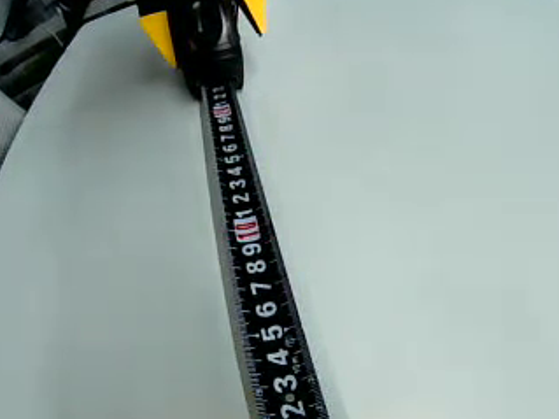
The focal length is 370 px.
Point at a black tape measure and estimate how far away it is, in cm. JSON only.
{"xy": [288, 400], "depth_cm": 11.7}
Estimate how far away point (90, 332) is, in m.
0.15
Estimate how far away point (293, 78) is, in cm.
24.7
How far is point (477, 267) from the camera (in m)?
0.16
